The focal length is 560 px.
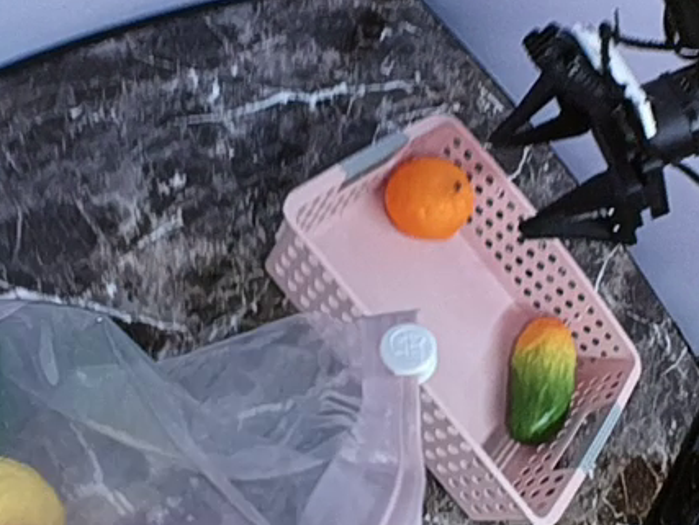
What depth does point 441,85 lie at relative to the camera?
638mm

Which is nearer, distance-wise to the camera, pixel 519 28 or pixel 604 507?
pixel 604 507

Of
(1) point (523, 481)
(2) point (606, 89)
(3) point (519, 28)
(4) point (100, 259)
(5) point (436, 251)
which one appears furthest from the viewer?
(3) point (519, 28)

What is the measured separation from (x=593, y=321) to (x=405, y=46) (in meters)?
0.39

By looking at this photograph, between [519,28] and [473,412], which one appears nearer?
[473,412]

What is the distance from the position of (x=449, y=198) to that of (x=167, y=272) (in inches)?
9.12

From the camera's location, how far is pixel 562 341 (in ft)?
1.53

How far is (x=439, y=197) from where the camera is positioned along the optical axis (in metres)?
0.46

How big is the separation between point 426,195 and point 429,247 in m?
0.07

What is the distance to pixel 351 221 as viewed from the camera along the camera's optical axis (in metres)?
0.48

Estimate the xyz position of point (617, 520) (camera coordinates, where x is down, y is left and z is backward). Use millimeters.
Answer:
(254, -275, -481)

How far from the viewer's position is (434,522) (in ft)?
1.32

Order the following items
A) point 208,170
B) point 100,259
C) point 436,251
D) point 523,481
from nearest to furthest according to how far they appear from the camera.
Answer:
1. point 100,259
2. point 523,481
3. point 208,170
4. point 436,251

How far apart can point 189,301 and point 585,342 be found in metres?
0.35

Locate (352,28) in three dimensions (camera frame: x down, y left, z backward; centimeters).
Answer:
(-27.3, -0.6, -61.8)

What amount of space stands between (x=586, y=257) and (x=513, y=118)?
303 mm

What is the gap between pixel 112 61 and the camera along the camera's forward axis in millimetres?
459

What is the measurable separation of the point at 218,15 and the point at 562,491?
0.54m

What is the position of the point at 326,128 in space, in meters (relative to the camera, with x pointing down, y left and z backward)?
(-0.129, 0.021, -0.530)

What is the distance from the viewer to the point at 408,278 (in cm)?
48.5

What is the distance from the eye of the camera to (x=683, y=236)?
0.67m

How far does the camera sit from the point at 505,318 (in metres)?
0.52

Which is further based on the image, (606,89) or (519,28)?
(519,28)
